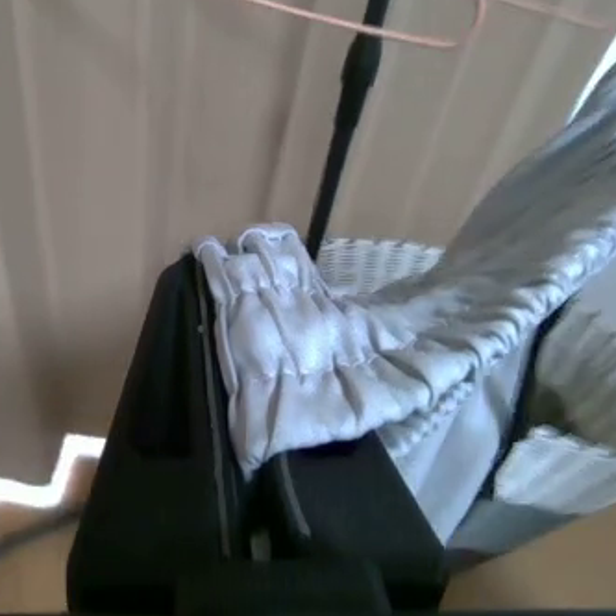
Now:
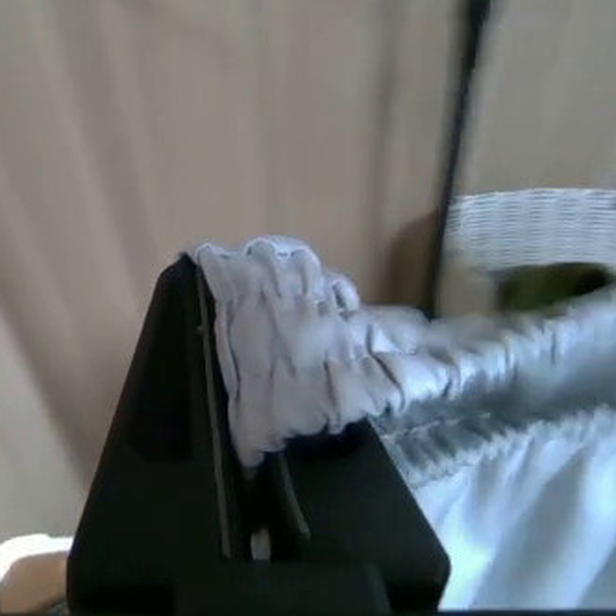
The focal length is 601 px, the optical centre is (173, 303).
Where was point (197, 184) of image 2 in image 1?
[86, 187]
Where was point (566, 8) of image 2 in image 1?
[440, 87]
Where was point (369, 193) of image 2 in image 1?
[250, 222]
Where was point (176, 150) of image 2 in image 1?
[70, 152]
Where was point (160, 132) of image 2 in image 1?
[55, 131]
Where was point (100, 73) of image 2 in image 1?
[2, 62]
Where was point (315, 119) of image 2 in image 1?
[208, 145]
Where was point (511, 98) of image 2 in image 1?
[385, 157]
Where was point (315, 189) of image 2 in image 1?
[200, 211]
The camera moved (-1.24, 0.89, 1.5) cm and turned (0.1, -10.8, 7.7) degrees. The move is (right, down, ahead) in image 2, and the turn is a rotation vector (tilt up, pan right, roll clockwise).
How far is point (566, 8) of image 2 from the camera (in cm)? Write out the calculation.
Match in image 1: (440, 87)
Lens distortion: too large to triangulate
Depth: about 73.2 cm
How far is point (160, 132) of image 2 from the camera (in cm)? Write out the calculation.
Match in image 1: (55, 131)
Lens distortion: small
Without the rotation = (55, 131) rotated by (-0.1, 10.8, -7.7) degrees = (148, 145)
Shift in y = 145 - 132 = 13 px
Pixels from centre = 145 - 303 = -158 px
Depth = (focal length * move down - pixels from centre * move ahead) / shift = (601 * 0.89 - (-158) * 1.5) / 13 = (534.89 - (-237)) / 13 = 771.89 / 13 = 59.4 cm
